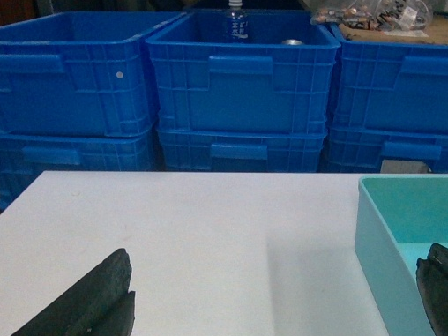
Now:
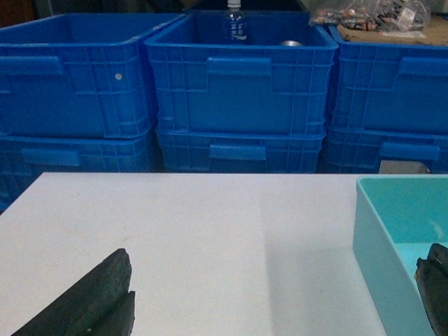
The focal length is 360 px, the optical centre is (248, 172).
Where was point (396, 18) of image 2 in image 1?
[398, 17]
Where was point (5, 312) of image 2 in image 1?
[6, 311]
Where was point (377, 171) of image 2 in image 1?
[379, 170]
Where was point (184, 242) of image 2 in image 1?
[185, 241]
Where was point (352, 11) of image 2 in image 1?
[354, 10]
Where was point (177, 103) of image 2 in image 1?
[178, 102]
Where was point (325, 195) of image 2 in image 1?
[327, 194]
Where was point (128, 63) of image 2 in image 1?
[129, 62]
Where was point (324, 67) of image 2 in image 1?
[326, 66]
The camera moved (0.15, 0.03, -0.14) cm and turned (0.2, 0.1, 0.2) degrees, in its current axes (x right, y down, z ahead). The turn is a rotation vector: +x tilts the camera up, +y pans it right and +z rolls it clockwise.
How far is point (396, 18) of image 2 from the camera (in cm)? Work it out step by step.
In image 1: (398, 17)
Lens distortion: small
Without the rotation = (398, 17) rotated by (-0.2, -0.1, -0.2) degrees = (397, 18)
Disparity in x = 397 - 396 = 1 px, too small to triangulate
Depth ≈ 77.4 cm
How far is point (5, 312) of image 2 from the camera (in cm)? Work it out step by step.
In image 1: (6, 311)
Lens distortion: small
Without the rotation = (6, 311) rotated by (-0.2, -0.1, -0.2) degrees = (5, 313)
Disparity in y = 313 - 312 = 1 px, too small to triangulate
Depth ≈ 37.7 cm
